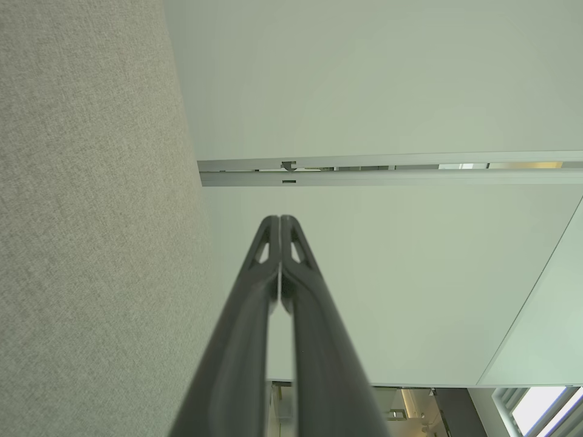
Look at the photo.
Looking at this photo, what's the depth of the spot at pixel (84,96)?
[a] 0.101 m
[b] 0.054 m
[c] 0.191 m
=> [c] 0.191 m
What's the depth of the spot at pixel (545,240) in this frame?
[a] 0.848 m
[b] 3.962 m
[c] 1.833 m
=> [a] 0.848 m
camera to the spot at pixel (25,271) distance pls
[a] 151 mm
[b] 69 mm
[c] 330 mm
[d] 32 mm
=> [a] 151 mm
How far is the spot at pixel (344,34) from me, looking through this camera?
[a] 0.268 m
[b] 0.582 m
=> [b] 0.582 m
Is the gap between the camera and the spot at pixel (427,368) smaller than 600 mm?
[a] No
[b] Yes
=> [a] No
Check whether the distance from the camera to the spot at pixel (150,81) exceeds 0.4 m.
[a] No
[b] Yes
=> [a] No
